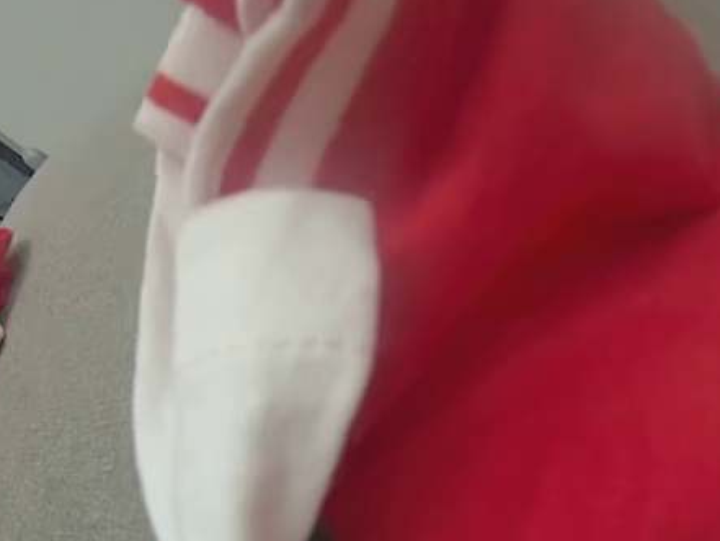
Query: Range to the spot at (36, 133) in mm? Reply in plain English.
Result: Roughly 1104 millimeters from the viewpoint.
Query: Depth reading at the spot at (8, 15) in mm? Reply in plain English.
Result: Around 917 millimeters.
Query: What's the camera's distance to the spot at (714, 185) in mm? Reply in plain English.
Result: Around 137 millimeters.
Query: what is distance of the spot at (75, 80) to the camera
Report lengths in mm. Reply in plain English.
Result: Looks like 983 millimeters.
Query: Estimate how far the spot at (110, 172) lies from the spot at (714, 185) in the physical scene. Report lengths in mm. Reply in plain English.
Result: 325 millimeters
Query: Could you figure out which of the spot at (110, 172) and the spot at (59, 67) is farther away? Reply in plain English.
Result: The spot at (59, 67) is more distant.
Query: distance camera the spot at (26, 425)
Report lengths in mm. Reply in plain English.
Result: 310 millimeters from the camera.
